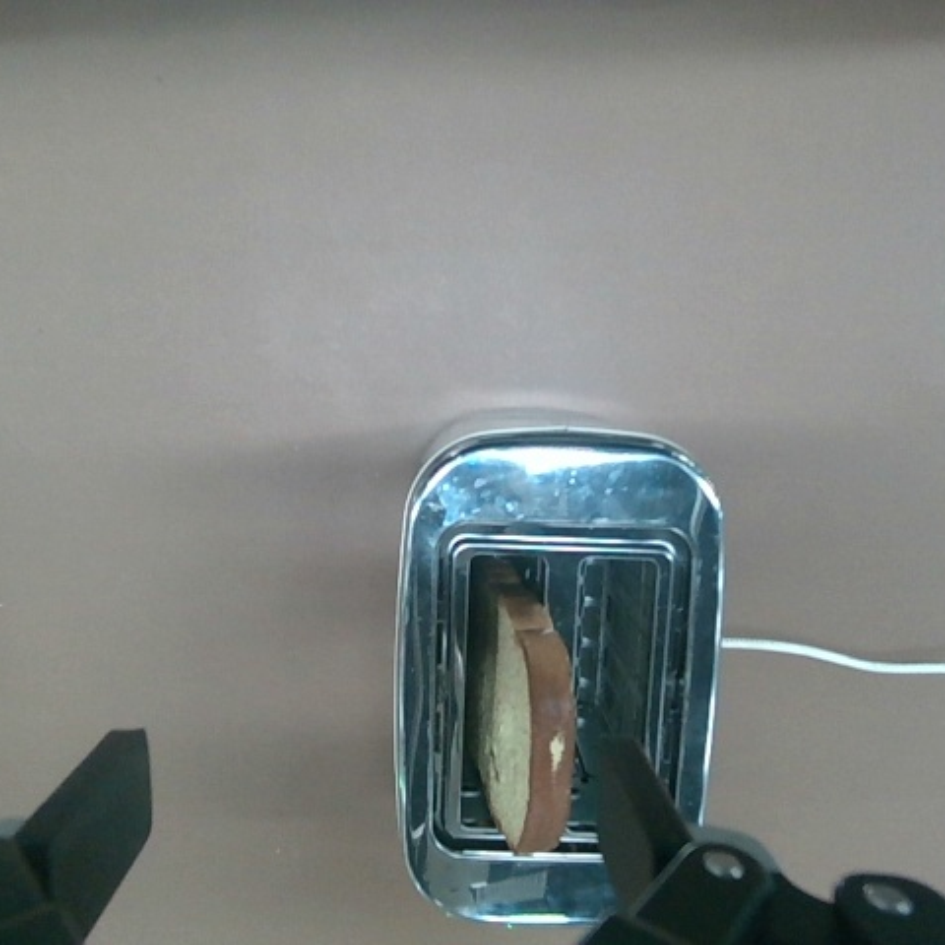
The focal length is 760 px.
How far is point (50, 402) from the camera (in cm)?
53.5
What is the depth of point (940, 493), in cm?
52.9
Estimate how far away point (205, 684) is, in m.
0.558
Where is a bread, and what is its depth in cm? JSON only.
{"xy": [520, 703], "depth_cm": 32.5}
